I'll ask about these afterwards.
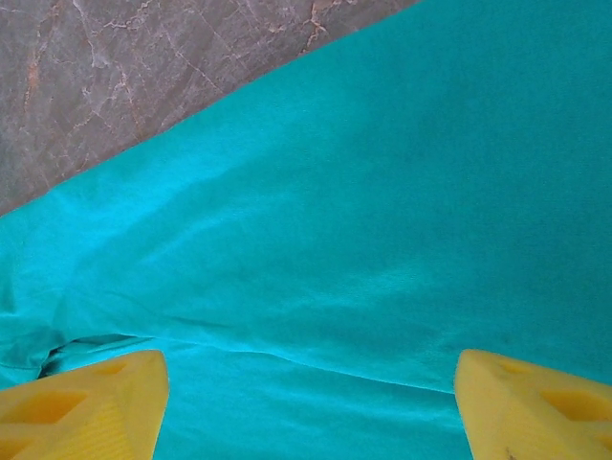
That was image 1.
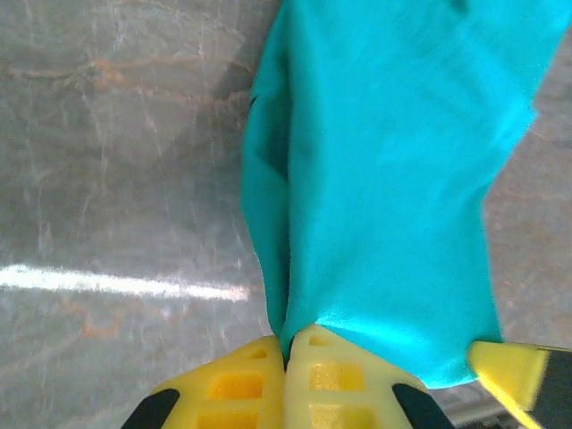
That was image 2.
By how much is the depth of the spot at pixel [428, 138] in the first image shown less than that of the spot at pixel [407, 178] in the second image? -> 8.6 cm
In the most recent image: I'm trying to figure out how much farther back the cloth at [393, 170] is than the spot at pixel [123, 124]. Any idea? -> 6.8 cm
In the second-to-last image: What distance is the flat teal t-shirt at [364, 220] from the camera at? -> 13.4 cm
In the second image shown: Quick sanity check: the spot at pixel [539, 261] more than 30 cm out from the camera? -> yep
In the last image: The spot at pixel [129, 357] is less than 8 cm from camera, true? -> nope
